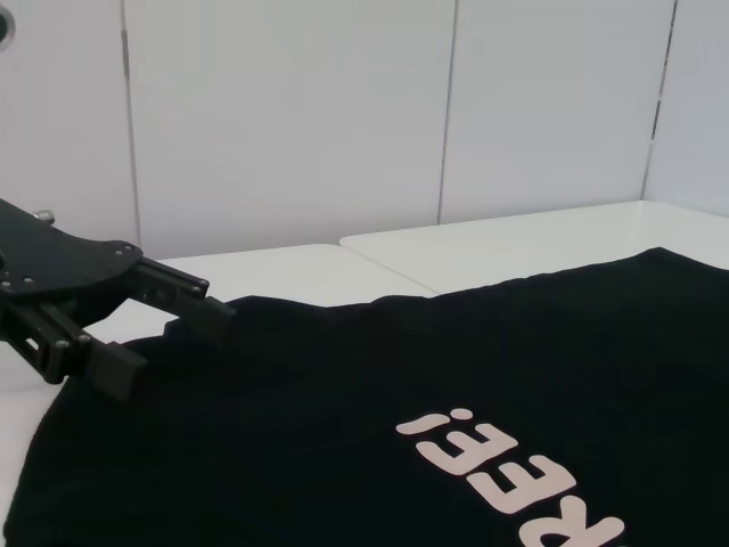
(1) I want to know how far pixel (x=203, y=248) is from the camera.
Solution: Roughly 80.8 cm from the viewpoint.
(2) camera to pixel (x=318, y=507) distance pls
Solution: Roughly 33.3 cm from the viewpoint.
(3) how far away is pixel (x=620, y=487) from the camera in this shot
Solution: 36.3 cm.
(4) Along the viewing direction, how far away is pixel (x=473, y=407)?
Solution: Somewhere near 43.9 cm.
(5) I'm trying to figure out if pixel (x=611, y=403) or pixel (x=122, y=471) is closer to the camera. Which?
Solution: It looks like pixel (x=122, y=471) is nearer.
